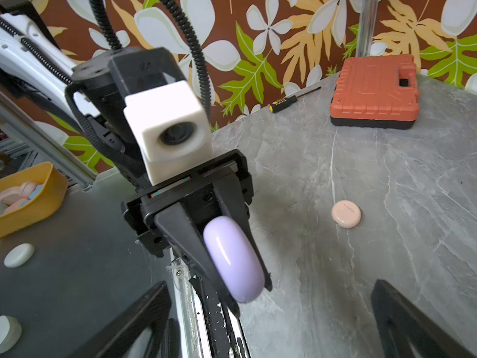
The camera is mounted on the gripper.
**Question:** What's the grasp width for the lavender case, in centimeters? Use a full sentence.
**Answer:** The real-world width of the lavender case is close to 2.3 cm.

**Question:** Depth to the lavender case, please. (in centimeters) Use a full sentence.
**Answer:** The camera sees the lavender case at a depth of 11.1 cm.

